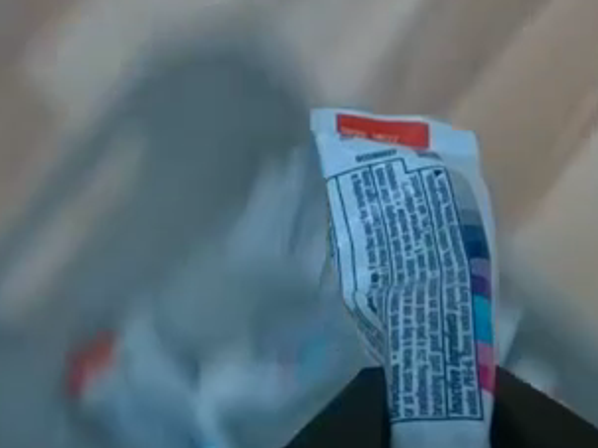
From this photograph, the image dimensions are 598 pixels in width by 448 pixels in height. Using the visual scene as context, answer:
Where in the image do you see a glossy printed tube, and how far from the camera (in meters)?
(413,304), 0.098 meters

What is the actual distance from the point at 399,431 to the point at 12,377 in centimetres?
19.4

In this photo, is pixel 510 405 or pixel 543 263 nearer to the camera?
pixel 510 405

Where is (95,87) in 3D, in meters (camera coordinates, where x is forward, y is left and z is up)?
(0.250, 0.074, 0.050)

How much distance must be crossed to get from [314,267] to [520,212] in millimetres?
76

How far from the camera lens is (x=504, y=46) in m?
0.230

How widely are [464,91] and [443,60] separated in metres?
0.014

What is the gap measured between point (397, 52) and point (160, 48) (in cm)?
8.7

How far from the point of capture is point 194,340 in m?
0.230

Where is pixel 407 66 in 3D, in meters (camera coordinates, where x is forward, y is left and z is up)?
(0.234, -0.040, 0.057)

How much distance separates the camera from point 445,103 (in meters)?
0.230

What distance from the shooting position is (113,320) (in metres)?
0.237

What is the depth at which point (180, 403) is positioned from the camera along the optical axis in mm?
226

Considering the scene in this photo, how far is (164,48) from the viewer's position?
0.248 metres

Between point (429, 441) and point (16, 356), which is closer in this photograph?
point (429, 441)

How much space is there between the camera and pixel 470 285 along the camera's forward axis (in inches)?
3.89

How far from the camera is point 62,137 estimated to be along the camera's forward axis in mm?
249
